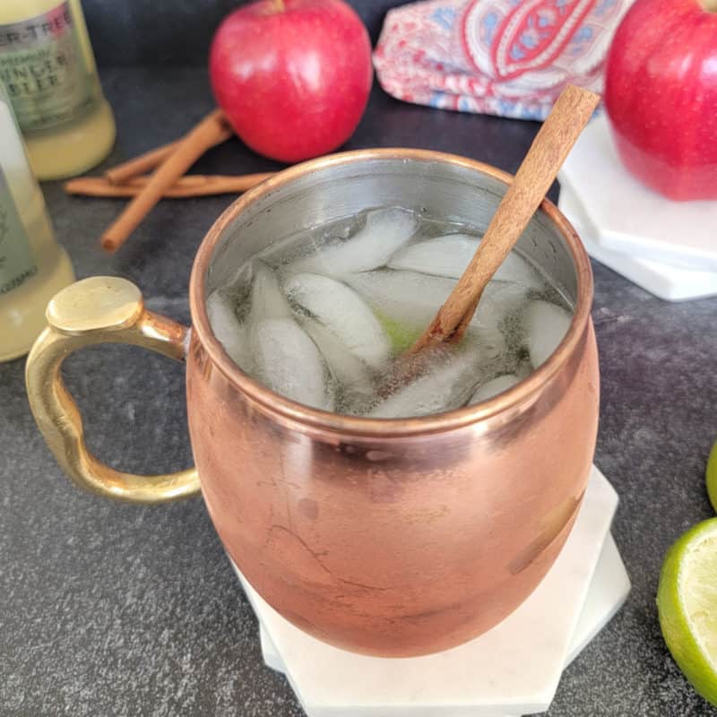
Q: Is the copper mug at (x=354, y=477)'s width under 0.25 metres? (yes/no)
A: yes
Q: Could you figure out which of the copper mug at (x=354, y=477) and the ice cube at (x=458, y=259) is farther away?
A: ice cube
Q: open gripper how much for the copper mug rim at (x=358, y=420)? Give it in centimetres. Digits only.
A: 8
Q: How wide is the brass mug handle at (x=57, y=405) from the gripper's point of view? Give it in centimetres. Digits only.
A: 4
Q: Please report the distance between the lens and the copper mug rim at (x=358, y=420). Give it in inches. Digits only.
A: 10
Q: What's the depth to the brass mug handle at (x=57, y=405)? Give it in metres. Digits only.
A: 0.29
